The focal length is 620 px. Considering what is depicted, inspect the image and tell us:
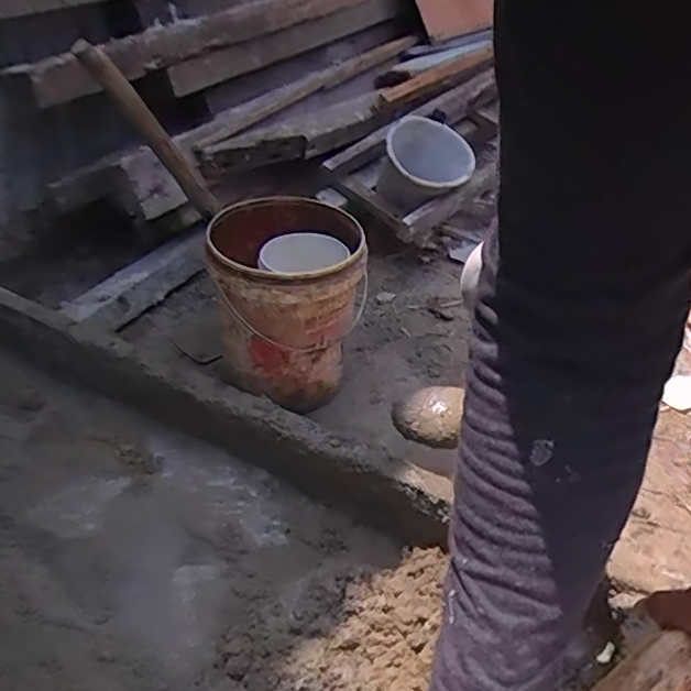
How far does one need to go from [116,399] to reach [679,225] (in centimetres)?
117.6

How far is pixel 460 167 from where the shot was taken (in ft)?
7.081

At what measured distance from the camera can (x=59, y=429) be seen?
1.258 m

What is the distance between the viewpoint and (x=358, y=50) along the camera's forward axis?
7.714 feet

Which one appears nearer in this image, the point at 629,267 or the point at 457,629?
the point at 629,267

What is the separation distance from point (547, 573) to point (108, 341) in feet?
3.796

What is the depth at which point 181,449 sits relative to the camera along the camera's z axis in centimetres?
121.3

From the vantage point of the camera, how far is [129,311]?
1489mm

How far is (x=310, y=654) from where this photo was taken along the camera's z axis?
33.97 inches

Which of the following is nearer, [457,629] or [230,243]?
[457,629]

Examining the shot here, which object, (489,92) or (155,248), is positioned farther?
(489,92)

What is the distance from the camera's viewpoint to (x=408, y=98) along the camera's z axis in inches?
84.06

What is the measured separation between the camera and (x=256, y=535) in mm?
1087

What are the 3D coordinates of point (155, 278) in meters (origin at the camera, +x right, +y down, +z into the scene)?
(-0.485, -0.170, 1.573)

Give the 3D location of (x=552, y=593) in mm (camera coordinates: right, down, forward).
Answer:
(108, 129, 319)

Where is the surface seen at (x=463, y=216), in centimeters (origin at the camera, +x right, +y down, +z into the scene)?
(38.4, -42.0, 199.8)

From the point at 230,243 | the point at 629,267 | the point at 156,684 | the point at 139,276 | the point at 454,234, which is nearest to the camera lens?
the point at 629,267

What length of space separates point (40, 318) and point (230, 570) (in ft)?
2.317

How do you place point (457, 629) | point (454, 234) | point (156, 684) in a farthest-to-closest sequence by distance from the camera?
1. point (454, 234)
2. point (156, 684)
3. point (457, 629)

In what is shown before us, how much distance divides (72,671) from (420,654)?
504mm

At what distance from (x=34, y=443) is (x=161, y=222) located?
64.8cm

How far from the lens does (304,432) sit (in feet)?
3.562

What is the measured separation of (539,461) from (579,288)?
89 millimetres
